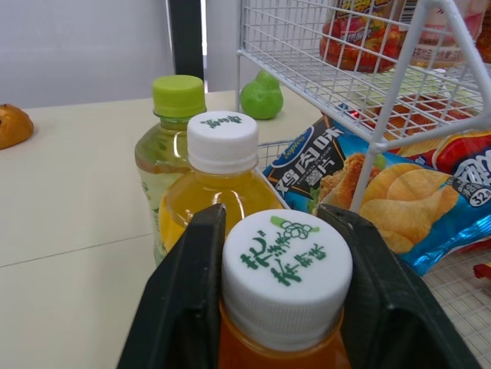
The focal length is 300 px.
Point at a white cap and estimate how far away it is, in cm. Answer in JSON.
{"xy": [287, 268], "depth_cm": 6.8}
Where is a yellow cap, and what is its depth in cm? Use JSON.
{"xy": [178, 94], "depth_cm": 16.2}
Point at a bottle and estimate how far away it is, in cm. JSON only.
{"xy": [161, 151], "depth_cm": 17.2}
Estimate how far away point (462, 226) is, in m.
0.177
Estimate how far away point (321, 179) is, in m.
0.227
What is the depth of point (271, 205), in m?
0.124
